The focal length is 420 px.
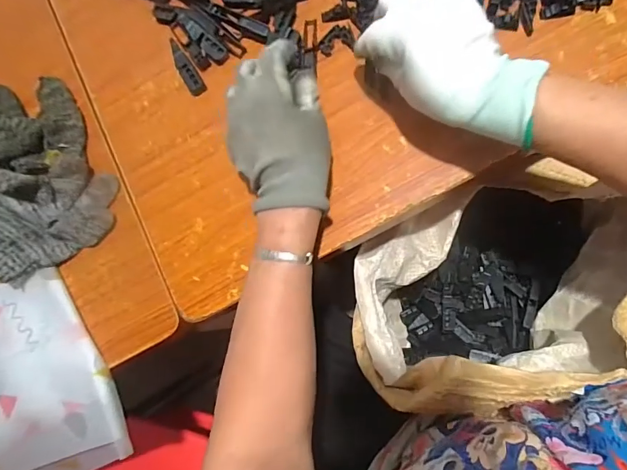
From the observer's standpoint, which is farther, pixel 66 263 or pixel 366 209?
pixel 66 263

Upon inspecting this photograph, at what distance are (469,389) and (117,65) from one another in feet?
1.654

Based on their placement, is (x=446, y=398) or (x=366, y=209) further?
(x=366, y=209)

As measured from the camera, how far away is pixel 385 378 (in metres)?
0.401

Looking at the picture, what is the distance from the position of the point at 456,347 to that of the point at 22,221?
534mm

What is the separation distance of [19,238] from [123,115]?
0.549ft

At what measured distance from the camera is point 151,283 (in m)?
0.447

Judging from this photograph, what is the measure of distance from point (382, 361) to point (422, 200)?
0.555 feet

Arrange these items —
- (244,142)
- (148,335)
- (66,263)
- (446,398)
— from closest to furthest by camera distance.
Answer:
(446,398)
(244,142)
(148,335)
(66,263)

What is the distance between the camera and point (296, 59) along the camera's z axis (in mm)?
432

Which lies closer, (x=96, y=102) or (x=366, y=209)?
(x=366, y=209)

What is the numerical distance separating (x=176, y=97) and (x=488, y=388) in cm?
43.0

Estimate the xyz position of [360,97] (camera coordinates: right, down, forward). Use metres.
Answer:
(0.050, -0.137, 0.428)

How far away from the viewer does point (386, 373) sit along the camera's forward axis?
15.97 inches

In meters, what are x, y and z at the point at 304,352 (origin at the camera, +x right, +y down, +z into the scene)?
(-0.006, 0.100, 0.346)

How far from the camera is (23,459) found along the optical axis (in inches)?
19.21

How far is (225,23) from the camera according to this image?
466mm

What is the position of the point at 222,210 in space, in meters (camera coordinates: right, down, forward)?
(-0.090, -0.023, 0.446)

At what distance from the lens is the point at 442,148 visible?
397 mm

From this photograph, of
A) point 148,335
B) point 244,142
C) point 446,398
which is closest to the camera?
point 446,398

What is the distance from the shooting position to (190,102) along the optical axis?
0.478 metres

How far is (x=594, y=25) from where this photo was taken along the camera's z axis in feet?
1.228

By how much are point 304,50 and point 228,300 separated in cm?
26.4
